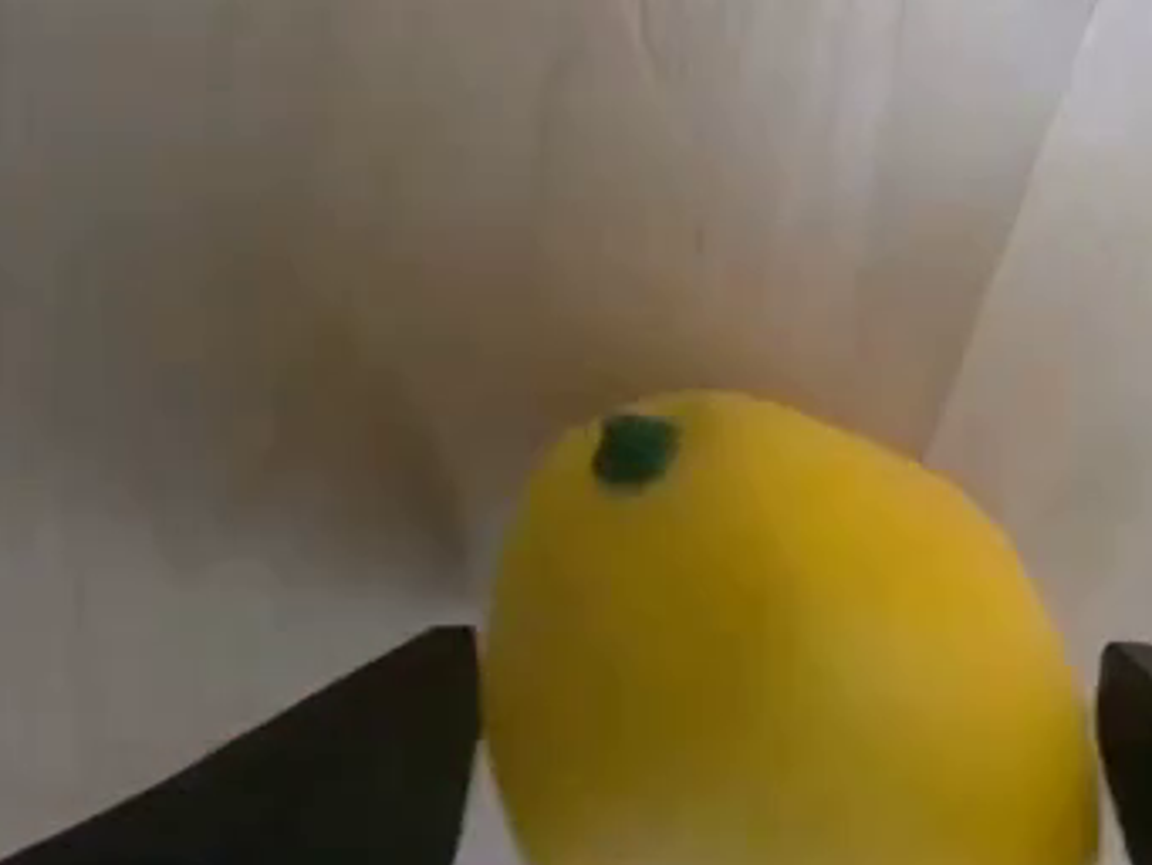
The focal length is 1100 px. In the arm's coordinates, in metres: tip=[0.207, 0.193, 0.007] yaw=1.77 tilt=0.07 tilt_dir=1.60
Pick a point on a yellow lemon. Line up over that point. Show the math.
Yellow lemon: pixel (785, 738)
Spot straight below the gripper: (803, 678)
Offset right in the picture ≈ -0.006 m
Offset up in the picture ≈ 0.010 m, after correcting for the viewing angle (in raw pixels, the point is below the landing spot)
Picture right, in the arm's axes = (cos(yaw), sin(yaw)) = (cos(1.77), sin(1.77)) = (-0.198, 0.980)
Picture up, in the arm's axes = (-sin(yaw), cos(yaw)) = (-0.980, -0.198)
Move = offset right · picture right + offset up · picture up = -0.006 · (-0.198, 0.980) + 0.010 · (-0.980, -0.198) = (-0.009, -0.008) m
Target = tip + move = (0.207, 0.193) + (-0.009, -0.008) = (0.198, 0.185) m
Distance to move = √((-0.009)² + (-0.008)²) = 0.012 m
Lined up before moving (within 0.02 m)? 0.012 < 0.02, so yes
